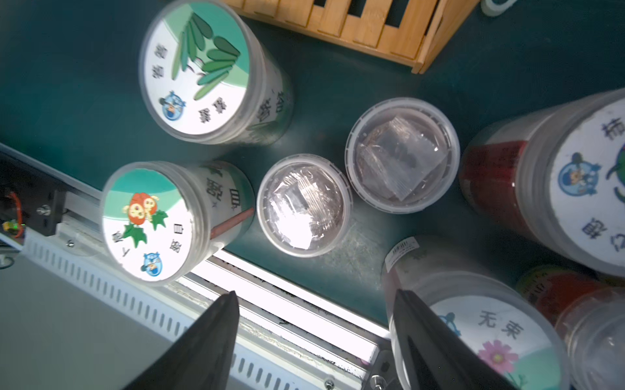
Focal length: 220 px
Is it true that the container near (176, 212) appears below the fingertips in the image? No.
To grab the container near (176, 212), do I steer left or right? Left.
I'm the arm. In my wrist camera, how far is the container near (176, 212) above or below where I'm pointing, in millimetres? Up by 4 mm.
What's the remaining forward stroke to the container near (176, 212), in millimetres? Around 63 mm.
